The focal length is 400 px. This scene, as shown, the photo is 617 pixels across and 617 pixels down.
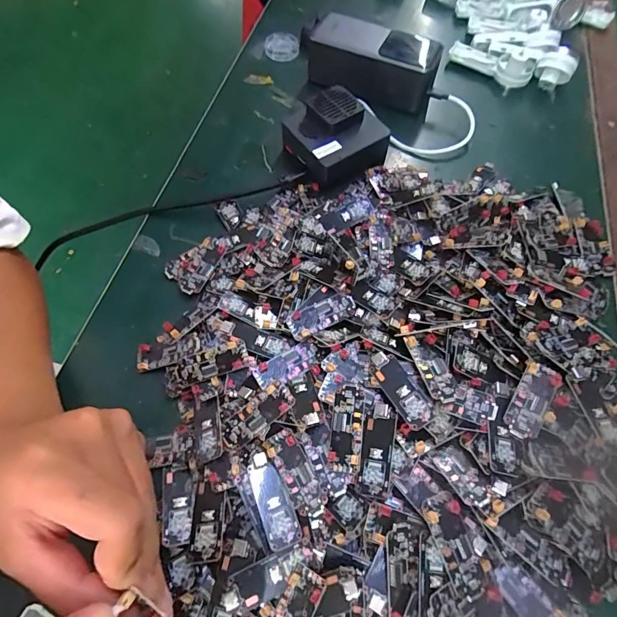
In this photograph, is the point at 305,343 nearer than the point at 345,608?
No

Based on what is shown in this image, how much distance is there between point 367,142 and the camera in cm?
35.2

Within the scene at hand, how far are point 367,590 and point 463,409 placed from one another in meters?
0.111

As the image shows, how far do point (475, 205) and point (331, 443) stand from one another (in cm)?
22.8

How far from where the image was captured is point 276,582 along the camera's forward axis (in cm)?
21.8

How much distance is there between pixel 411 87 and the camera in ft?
1.295

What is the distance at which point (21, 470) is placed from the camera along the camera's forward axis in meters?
0.154

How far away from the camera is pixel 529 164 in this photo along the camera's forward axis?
0.402 m

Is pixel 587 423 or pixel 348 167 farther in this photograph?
pixel 348 167

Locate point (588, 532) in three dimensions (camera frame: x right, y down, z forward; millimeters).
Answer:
(156, 125, 221)

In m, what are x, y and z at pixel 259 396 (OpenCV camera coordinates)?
(-0.030, 0.056, 0.253)

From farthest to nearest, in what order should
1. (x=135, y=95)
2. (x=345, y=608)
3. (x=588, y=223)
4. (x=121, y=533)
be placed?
(x=135, y=95) → (x=588, y=223) → (x=345, y=608) → (x=121, y=533)

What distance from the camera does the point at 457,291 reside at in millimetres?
292

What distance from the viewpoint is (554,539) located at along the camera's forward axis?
0.717ft

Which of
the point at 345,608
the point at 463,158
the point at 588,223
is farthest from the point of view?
the point at 463,158

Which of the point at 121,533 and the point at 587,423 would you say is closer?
the point at 121,533

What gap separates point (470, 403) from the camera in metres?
0.235

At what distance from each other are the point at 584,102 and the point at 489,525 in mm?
461

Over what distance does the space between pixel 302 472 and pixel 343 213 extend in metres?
0.197

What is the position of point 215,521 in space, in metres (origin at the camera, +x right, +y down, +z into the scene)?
(-0.053, 0.122, 0.231)

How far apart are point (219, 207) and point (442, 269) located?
0.196m

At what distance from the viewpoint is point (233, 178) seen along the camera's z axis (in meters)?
0.377

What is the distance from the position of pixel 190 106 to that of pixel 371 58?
5.039 feet
